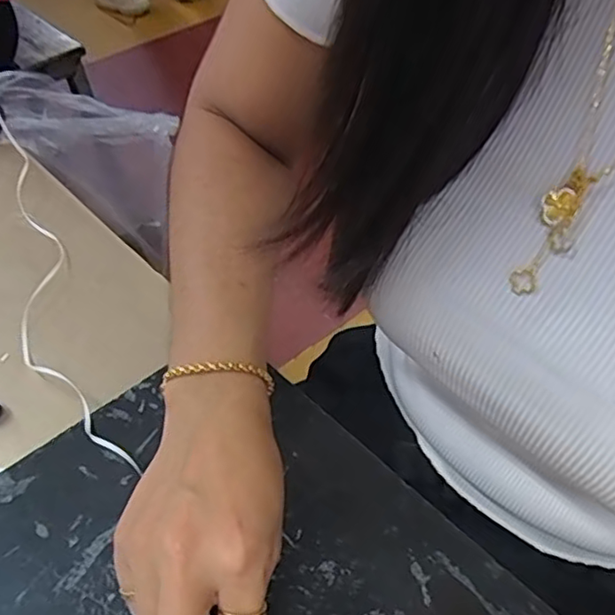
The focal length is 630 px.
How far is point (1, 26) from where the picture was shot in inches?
41.04

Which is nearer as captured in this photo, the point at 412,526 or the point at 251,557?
the point at 251,557

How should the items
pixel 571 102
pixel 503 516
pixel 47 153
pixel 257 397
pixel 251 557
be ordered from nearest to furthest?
pixel 571 102
pixel 251 557
pixel 257 397
pixel 503 516
pixel 47 153

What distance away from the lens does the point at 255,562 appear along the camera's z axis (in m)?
0.24

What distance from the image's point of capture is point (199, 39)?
8.019ft

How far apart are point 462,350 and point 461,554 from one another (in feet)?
0.45

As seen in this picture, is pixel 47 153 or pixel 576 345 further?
pixel 47 153

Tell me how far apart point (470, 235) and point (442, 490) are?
0.19m

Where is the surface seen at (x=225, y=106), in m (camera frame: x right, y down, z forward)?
(-0.048, -0.114, 0.385)

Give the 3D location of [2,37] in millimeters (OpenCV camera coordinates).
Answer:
(-486, -419, 1053)

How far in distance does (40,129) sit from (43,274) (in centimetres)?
19.2

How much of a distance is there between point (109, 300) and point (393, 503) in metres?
0.26

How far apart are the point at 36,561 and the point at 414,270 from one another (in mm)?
237

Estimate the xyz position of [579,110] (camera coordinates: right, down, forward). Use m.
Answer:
(0.082, -0.058, 0.204)

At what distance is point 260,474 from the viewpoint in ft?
0.90

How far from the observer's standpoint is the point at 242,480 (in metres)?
0.27

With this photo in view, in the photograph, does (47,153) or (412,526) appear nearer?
(412,526)

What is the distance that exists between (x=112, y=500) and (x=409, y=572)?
16.5 centimetres

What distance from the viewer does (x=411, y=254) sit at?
250 mm

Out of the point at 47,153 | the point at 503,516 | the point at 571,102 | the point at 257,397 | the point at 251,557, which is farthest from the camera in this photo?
the point at 47,153

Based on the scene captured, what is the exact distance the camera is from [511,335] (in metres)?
0.23

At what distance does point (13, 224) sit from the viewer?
518mm

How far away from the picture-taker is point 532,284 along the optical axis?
0.23 m
